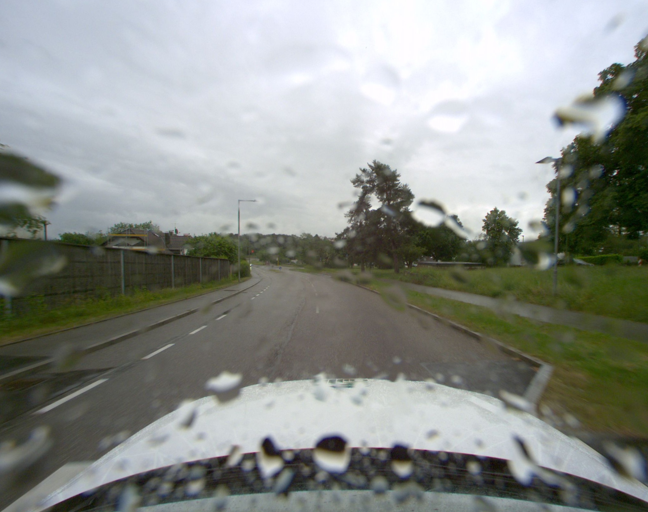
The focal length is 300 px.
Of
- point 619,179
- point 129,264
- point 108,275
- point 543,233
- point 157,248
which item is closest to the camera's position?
point 108,275

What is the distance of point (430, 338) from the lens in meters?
6.18

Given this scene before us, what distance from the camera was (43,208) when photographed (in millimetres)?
9134

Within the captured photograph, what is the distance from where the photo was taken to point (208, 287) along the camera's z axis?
22.3 meters

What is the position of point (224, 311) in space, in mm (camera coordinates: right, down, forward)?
(-3756, 2090, 11607)

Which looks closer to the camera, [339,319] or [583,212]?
[339,319]

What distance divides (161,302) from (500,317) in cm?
1281

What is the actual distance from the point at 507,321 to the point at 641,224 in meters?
19.2

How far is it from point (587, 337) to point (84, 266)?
14.6 metres

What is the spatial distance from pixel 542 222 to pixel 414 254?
50.4ft

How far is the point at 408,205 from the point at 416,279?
21839mm

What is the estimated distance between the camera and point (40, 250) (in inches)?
363

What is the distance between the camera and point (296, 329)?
297 inches

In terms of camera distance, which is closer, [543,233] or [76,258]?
[76,258]

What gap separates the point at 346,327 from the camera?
755cm

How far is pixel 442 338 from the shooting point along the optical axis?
237 inches

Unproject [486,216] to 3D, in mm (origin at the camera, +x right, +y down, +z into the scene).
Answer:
(26011, -6177, 46602)

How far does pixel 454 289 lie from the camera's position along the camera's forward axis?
16717mm

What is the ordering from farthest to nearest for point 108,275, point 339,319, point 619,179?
point 619,179, point 108,275, point 339,319

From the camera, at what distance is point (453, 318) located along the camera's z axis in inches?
297

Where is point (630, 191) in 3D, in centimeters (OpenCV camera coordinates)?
(1891, -392, 1762)

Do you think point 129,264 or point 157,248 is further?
point 157,248

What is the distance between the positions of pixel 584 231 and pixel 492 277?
11318 millimetres
